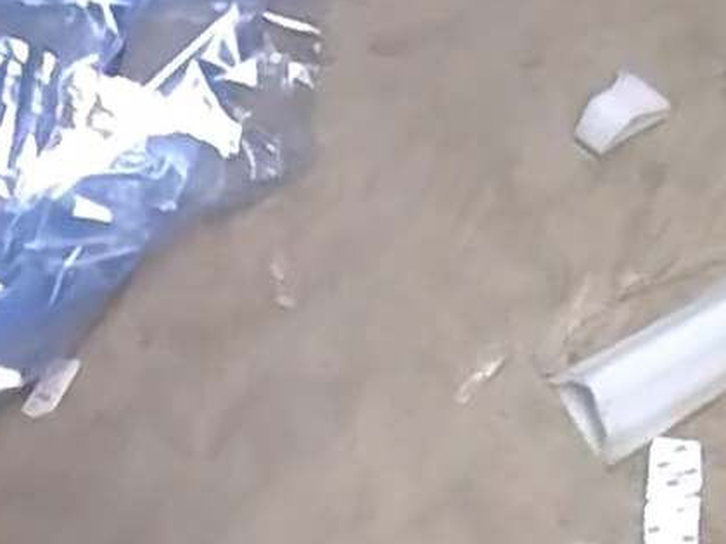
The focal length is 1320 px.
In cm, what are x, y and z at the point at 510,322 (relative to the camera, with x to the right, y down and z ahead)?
(14.9, 5.1, 134.7)

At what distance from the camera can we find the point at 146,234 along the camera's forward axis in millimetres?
1372

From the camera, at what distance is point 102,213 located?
1.372 metres

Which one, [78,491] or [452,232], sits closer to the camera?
[78,491]

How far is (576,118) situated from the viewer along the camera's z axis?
1.402 metres

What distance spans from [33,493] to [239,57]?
519 mm

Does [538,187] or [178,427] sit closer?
[178,427]

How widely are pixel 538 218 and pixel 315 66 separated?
29.0 centimetres

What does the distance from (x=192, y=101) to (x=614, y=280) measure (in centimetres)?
48.6

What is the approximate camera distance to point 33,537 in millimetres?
1245

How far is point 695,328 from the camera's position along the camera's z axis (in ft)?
4.277

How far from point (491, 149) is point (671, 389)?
0.330m

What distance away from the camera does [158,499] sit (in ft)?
4.062

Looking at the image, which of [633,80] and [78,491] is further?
[633,80]

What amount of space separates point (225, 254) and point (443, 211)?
23.2cm

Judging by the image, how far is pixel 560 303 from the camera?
1352 mm

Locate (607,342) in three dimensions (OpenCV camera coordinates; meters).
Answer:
(0.244, 0.072, 1.333)

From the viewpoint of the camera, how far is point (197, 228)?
1.363 m

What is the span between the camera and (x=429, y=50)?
1508 millimetres

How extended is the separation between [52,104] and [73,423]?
329mm

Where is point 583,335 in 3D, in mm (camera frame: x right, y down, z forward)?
(220, 65, 1337)
